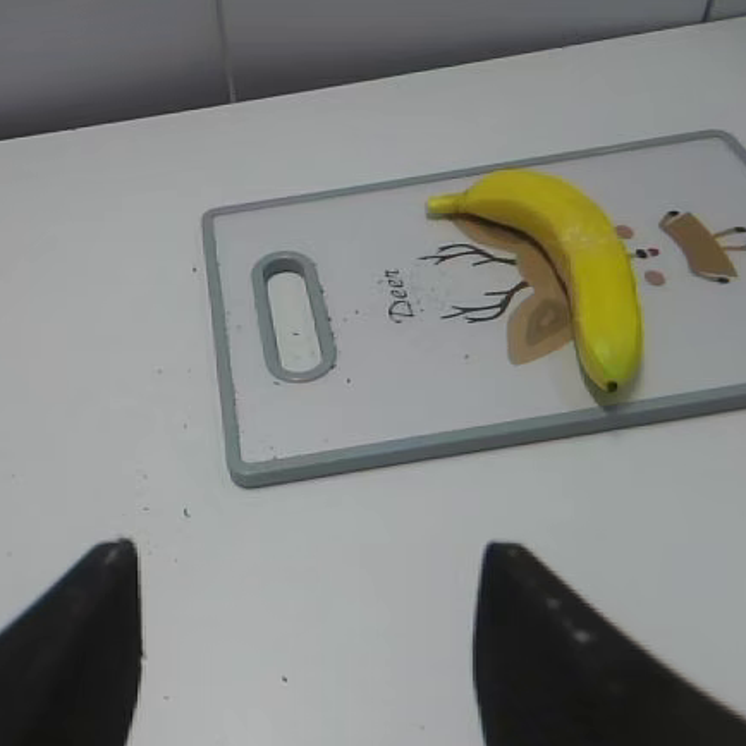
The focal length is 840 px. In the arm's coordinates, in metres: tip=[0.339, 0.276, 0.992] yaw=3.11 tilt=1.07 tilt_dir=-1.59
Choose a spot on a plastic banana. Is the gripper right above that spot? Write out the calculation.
Plastic banana: pixel (576, 269)
Where the gripper would land: below the picture
Gap right in the picture ≈ 0.142 m
Gap up in the picture ≈ 0.286 m
Picture right, in the arm's axes = (cos(yaw), sin(yaw)) = (cos(3.11), sin(3.11)) = (-1.000, 0.032)
Picture up, in the arm's axes = (-sin(yaw), cos(yaw)) = (-0.032, -1.000)
Move = gap right * picture right + gap up * picture up = 0.142 * (-1.000, 0.032) + 0.286 * (-0.032, -1.000) = (-0.151, -0.281) m
Target = tip + move = (0.339, 0.276) + (-0.151, -0.281) = (0.188, -0.005) m
Length of the move = sqrt((-0.151)^2 + (-0.281)^2) = 0.319 m
Lined up (within 0.02 m)? 0.319 >= 0.02, so no
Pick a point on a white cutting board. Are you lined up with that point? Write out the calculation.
White cutting board: pixel (253, 406)
Where the gripper would land: below the picture
Gap right in the picture ≈ -0.029 m
Gap up in the picture ≈ 0.223 m
Picture right, in the arm's axes = (cos(yaw), sin(yaw)) = (cos(3.11), sin(3.11)) = (-1.000, 0.032)
Picture up, in the arm's axes = (-sin(yaw), cos(yaw)) = (-0.032, -1.000)
Move = gap right * picture right + gap up * picture up = -0.029 * (-1.000, 0.032) + 0.223 * (-0.032, -1.000) = (0.022, -0.224) m
Target = tip + move = (0.339, 0.276) + (0.022, -0.224) = (0.361, 0.052) m
Length of the move = sqrt(0.022^2 + (-0.224)^2) = 0.225 m
Lined up (within 0.02 m)? 0.225 >= 0.02, so no
